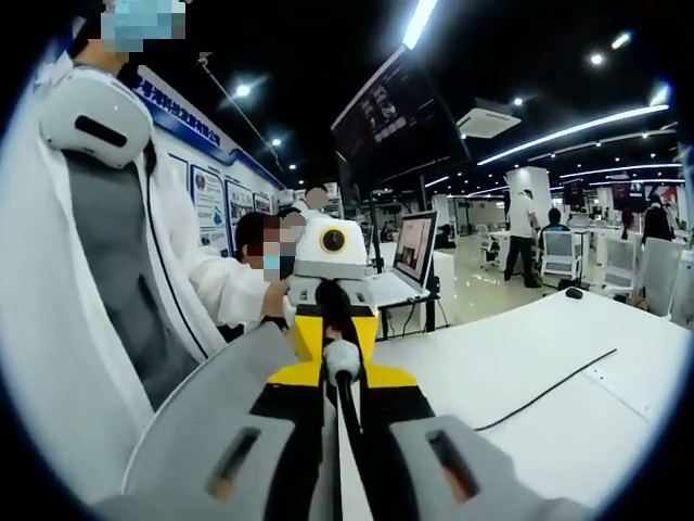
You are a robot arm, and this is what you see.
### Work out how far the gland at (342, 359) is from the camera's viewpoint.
4.6 inches

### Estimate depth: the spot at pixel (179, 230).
11.2 inches

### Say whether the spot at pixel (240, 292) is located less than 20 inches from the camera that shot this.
Yes

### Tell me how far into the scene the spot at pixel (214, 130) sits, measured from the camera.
82.7 inches

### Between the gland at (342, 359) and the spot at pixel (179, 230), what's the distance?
12.7 inches

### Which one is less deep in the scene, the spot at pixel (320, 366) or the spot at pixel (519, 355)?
The spot at pixel (320, 366)

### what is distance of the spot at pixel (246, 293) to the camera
12.7 inches

